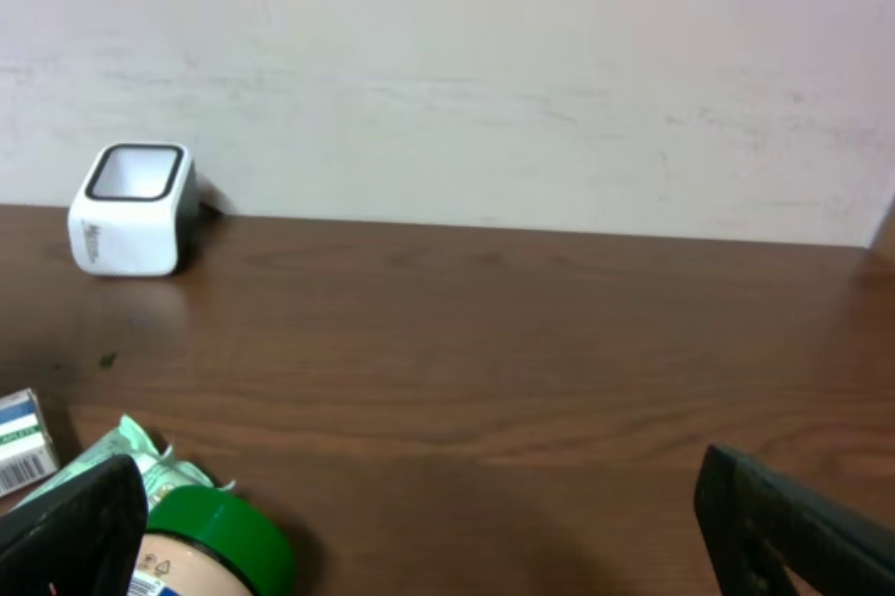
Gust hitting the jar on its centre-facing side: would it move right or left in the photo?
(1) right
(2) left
2
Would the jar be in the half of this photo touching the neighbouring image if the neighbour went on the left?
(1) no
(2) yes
2
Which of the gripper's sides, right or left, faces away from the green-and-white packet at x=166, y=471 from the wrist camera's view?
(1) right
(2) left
1
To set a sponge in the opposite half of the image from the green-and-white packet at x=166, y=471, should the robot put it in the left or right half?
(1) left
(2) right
2
